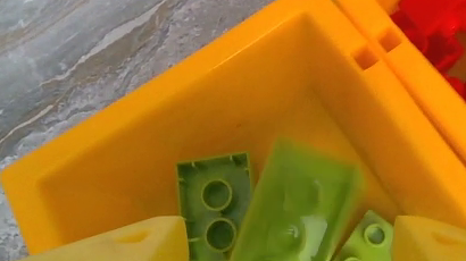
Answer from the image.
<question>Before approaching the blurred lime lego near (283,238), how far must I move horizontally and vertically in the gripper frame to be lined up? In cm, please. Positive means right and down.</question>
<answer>[-0.2, 6.0]</answer>
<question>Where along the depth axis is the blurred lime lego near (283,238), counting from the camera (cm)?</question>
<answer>17.3</answer>
